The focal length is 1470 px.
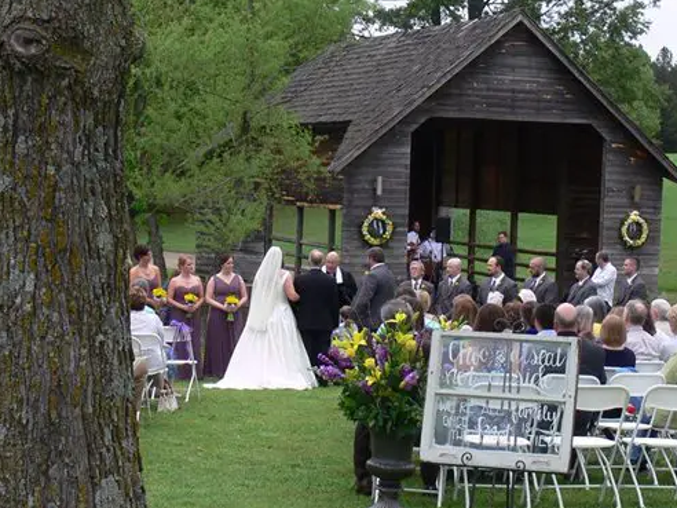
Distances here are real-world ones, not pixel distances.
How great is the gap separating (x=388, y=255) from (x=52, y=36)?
820 inches

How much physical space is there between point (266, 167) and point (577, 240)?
702 centimetres

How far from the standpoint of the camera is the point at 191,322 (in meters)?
18.8

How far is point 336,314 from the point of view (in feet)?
61.4

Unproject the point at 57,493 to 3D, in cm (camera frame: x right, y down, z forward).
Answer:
(-108, 92, 563)

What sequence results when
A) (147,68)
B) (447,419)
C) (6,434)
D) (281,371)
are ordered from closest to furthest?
(6,434) → (447,419) → (281,371) → (147,68)

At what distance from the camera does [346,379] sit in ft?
32.0

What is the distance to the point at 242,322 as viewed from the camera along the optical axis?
1931 centimetres

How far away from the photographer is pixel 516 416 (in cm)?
890

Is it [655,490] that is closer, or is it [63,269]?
[63,269]

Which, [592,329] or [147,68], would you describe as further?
[147,68]

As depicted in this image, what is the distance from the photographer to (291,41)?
2874 centimetres

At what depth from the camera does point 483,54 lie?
27.2 metres

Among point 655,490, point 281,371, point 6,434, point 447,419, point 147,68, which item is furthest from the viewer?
point 147,68

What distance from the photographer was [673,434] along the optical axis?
11.8 metres

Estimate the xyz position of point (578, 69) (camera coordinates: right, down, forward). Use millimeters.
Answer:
(4562, -3501, 27841)

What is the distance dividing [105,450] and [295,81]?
2832cm

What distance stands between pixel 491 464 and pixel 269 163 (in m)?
19.3

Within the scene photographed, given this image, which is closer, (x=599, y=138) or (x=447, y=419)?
(x=447, y=419)

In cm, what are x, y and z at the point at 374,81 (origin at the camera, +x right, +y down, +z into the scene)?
(74, -348, 2980)

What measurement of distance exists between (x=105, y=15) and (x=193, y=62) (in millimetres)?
20438

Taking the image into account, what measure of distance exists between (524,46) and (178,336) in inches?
502

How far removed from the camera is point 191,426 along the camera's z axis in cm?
1396
